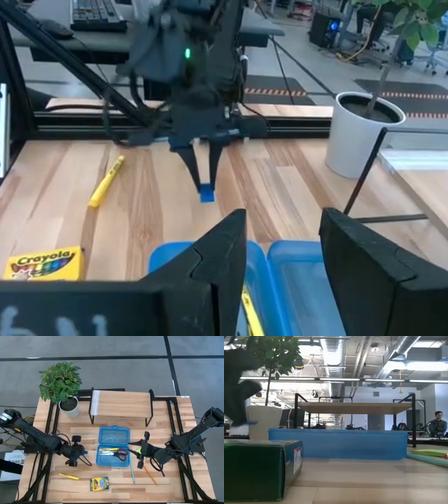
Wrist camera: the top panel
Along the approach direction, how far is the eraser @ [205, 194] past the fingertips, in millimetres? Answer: 316
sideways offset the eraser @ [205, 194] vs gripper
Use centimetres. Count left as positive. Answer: +8.6
